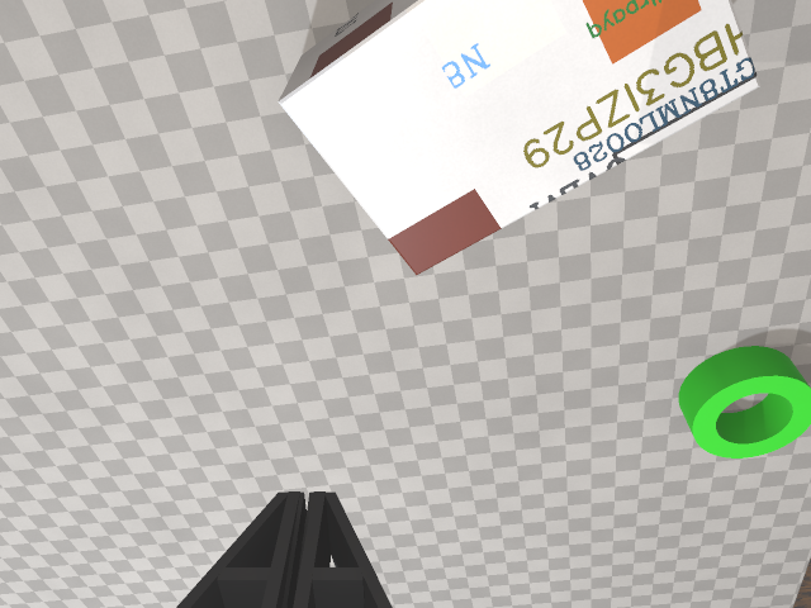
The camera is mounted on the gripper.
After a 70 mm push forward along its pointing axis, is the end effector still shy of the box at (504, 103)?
Yes

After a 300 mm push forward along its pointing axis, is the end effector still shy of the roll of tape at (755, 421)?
No

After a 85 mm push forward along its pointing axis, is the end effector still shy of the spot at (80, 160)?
Yes

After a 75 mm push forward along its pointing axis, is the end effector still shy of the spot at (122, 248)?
Yes

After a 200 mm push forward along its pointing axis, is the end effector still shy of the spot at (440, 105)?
No

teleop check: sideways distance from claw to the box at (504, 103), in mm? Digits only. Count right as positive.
42

